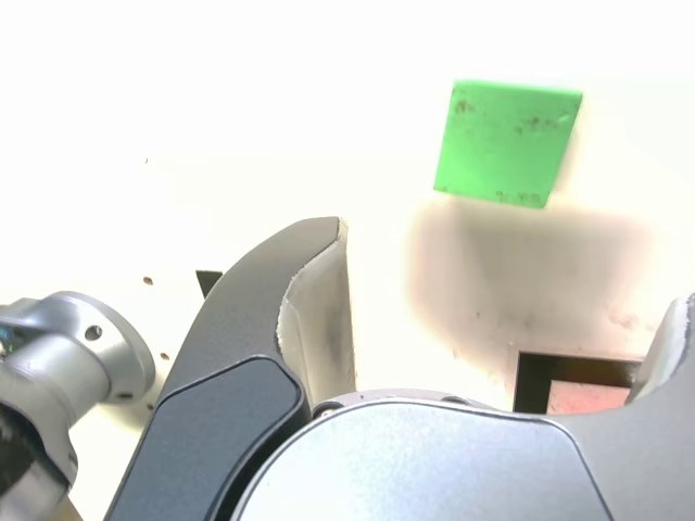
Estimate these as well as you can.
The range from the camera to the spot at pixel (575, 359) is twenty-two centimetres.
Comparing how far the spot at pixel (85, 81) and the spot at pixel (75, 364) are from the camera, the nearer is the spot at pixel (85, 81).
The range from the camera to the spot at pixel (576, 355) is twenty-two centimetres.
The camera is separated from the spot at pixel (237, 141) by twenty-one centimetres.
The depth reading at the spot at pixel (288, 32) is eighteen centimetres.
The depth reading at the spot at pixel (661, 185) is seventeen centimetres.
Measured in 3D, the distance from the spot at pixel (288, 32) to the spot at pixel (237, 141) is six centimetres.
